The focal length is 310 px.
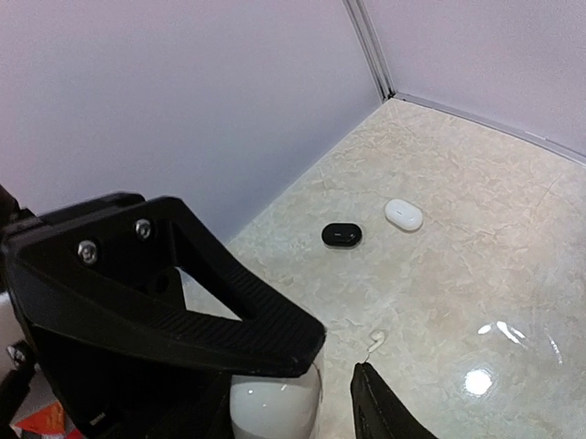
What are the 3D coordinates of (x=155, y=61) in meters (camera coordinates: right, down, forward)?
(-0.230, -0.258, 0.437)

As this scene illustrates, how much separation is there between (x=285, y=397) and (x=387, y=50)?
0.734 m

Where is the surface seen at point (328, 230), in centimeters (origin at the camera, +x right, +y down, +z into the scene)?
(5.5, 2.1, 50.5)

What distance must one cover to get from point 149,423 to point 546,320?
0.415m

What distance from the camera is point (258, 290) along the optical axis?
3.00 inches

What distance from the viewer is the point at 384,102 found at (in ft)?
2.459

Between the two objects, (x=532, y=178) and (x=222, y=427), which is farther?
(x=532, y=178)

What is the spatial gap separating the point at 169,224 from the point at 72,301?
0.147 feet

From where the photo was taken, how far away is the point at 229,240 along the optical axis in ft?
2.260

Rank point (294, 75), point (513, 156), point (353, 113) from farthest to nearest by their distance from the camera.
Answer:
point (353, 113) > point (294, 75) > point (513, 156)

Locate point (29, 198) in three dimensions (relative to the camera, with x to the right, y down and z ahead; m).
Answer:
(-0.455, -0.035, 0.403)

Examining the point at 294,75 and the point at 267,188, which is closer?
the point at 294,75

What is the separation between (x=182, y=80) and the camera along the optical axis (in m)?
0.478

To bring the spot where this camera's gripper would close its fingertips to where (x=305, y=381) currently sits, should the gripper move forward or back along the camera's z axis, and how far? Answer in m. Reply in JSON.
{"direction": "back", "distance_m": 0.029}

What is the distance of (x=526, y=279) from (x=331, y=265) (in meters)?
0.292

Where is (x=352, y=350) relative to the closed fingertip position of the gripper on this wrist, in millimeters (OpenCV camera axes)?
(76, 125, 294)

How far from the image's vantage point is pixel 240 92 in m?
0.549

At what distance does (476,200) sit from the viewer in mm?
431

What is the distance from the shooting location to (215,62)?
1.625ft

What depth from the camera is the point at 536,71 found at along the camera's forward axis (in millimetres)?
363

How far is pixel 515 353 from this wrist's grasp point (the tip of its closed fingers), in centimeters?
34.1

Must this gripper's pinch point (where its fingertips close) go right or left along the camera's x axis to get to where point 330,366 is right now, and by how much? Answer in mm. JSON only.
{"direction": "right", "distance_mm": 48}

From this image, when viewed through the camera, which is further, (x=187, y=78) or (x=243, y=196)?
(x=243, y=196)

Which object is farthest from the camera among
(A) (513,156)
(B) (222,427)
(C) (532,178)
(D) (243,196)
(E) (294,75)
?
(D) (243,196)

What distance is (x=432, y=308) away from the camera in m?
0.371

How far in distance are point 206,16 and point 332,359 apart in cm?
57.6

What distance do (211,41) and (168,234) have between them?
49.9cm
